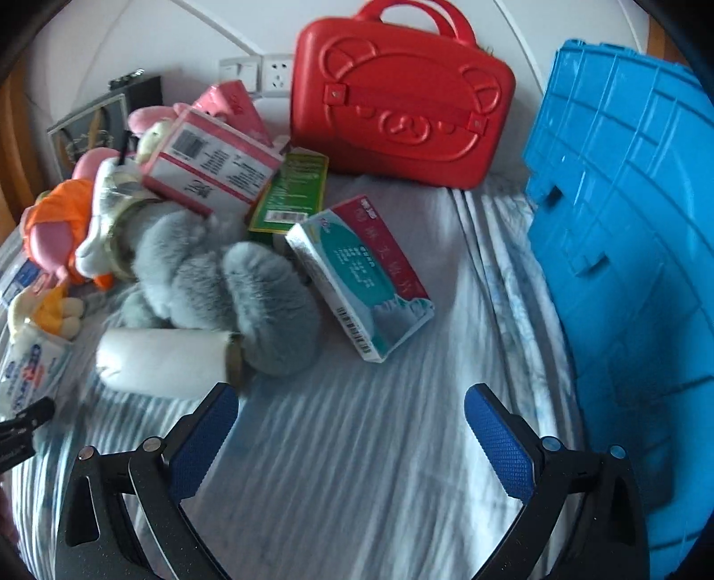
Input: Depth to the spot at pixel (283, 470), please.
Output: approximately 0.138 meters
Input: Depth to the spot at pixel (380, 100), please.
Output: approximately 0.257 meters
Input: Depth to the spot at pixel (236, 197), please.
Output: approximately 0.215 meters
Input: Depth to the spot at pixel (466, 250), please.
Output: approximately 0.278 meters
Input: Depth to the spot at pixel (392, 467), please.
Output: approximately 0.146 meters
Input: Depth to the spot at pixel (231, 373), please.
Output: approximately 0.141 meters
